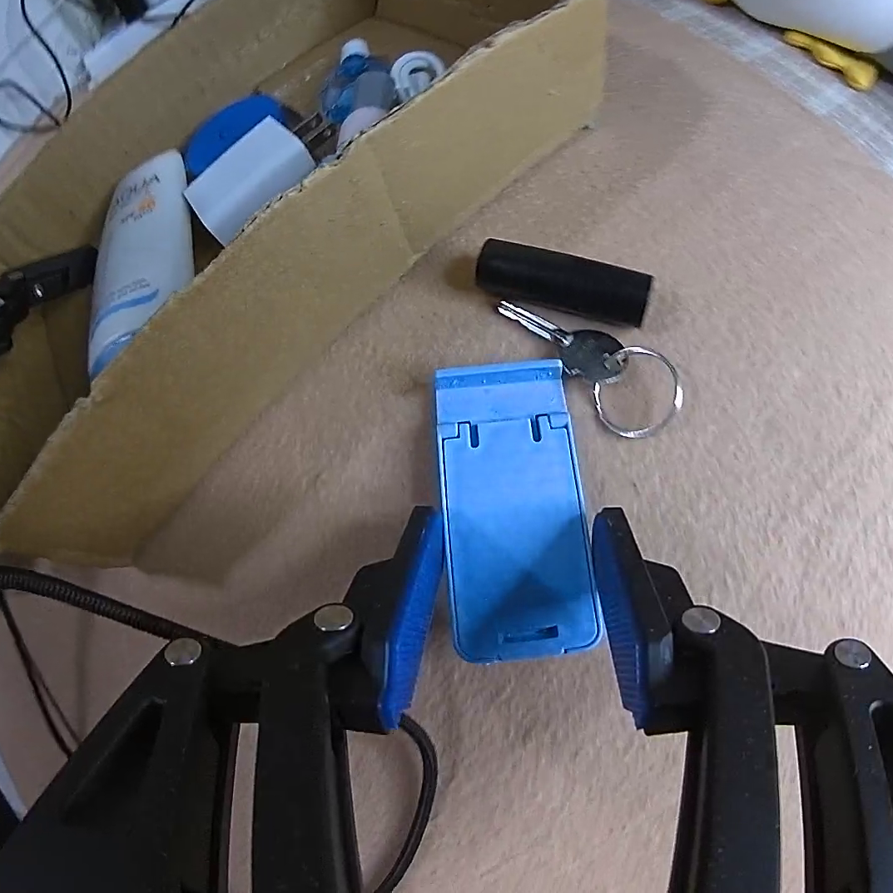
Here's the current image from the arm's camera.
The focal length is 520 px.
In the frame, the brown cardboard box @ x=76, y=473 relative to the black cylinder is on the left.
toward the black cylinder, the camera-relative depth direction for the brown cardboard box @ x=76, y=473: farther
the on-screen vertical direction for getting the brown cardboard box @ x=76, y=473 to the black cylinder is up
